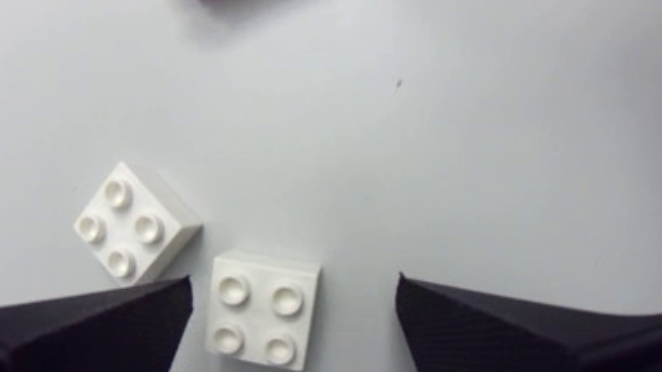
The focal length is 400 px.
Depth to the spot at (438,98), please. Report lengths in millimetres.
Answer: 131
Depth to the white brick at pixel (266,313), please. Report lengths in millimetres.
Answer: 109
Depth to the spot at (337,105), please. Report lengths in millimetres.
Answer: 132
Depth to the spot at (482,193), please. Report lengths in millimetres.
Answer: 129
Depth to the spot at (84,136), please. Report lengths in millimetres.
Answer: 135
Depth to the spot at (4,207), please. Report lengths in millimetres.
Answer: 136
